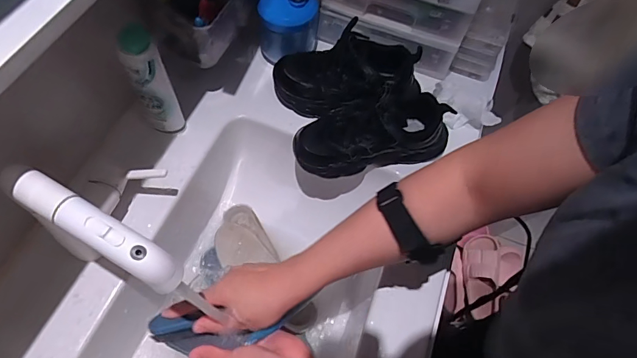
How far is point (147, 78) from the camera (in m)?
0.512
